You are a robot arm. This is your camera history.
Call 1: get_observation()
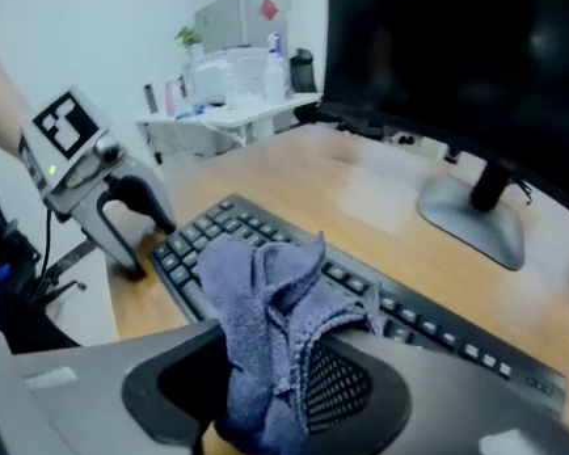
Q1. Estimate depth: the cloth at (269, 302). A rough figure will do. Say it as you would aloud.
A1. three inches

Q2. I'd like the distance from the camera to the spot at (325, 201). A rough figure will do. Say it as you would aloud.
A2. eleven inches

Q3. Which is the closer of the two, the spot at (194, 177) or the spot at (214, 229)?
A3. the spot at (214, 229)

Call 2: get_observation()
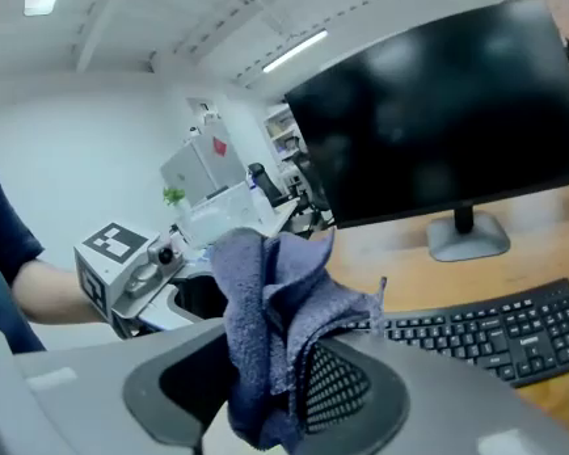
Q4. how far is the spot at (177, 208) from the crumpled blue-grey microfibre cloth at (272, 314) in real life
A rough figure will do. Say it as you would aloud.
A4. forty-nine inches

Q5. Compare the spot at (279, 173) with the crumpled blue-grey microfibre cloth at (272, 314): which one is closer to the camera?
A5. the crumpled blue-grey microfibre cloth at (272, 314)

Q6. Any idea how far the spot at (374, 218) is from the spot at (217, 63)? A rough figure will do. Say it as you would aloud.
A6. one hundred thirty-one inches

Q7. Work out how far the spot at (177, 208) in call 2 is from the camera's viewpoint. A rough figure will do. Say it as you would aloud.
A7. forty-four inches

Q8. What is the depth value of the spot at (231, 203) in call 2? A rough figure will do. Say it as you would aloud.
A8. forty-one inches

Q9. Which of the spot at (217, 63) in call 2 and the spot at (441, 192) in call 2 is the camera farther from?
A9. the spot at (217, 63) in call 2

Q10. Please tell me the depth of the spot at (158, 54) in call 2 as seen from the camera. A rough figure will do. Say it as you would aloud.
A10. sixty-four inches

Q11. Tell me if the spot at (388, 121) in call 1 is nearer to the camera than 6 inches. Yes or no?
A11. no

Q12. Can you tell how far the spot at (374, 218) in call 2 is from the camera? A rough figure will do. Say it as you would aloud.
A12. eighteen inches

